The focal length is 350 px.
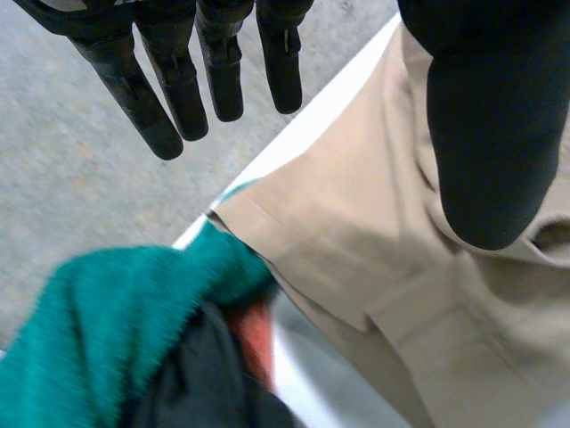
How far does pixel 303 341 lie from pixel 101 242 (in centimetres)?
44.2

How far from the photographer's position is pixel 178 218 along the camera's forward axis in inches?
22.88

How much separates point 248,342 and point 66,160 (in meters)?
0.42

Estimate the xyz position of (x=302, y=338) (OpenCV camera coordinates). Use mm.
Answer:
(10, 76, 220)

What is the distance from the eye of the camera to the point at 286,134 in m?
0.59

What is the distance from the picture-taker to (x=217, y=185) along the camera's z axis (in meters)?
0.59

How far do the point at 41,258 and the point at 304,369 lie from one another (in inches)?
19.20

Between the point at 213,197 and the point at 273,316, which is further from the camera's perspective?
the point at 213,197

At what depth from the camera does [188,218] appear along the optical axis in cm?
58.8

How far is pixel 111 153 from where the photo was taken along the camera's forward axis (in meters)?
0.52

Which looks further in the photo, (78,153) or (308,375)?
(78,153)

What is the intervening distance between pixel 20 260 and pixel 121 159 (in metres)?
0.21

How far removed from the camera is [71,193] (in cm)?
51.0

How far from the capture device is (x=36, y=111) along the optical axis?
18.46 inches

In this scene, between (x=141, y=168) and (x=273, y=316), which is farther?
(x=141, y=168)

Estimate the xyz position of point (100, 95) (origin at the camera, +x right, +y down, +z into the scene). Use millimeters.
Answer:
(-264, -172, 493)

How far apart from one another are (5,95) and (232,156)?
0.31 m

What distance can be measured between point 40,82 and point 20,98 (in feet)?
0.11

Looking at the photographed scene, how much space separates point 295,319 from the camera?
23.3 centimetres

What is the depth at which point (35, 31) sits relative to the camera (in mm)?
449

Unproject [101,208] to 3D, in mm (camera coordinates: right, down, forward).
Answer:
(-281, -13, 530)
